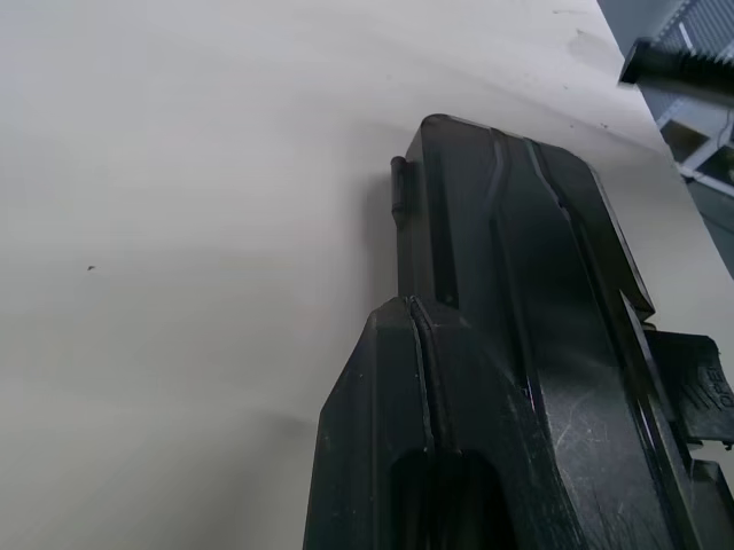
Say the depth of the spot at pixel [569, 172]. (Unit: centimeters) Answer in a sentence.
The range from the camera to the spot at pixel [569, 172] is 17.0 centimeters.
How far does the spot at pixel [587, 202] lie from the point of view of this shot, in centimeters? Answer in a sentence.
The spot at pixel [587, 202] appears at a camera distance of 16.4 centimeters.
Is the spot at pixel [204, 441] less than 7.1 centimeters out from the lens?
no
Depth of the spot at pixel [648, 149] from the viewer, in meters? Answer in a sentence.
The camera sees the spot at pixel [648, 149] at a depth of 0.280 meters.
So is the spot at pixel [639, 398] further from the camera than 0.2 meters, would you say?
no
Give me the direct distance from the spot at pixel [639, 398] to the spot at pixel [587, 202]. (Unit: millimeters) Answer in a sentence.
The Euclidean distance from the spot at pixel [639, 398] to the spot at pixel [587, 202] measures 79 millimeters.
